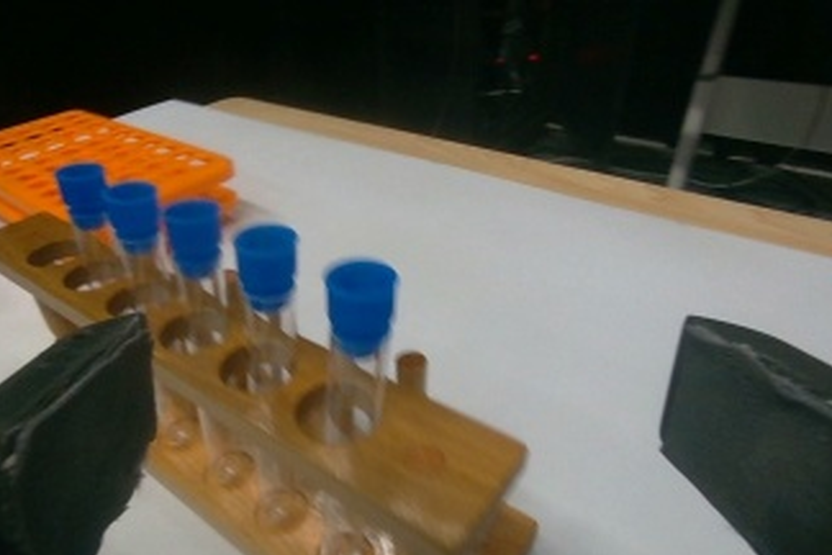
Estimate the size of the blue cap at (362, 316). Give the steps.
Physical size: about 2.2 cm
Edges: (362, 260), (362, 355)
Apparent size = 355 - 260 = 95 px
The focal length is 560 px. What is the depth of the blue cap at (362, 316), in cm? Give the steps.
Depth = focal length * physical size / apparent size = 560 * 2.2 / 95 = 13.0 cm
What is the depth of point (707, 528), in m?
0.203
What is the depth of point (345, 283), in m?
0.127
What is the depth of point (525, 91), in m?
1.931
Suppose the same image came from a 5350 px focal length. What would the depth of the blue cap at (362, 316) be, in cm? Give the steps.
Depth = focal length * physical size / apparent size = 5350 * 2.2 / 95 = 123.9 cm
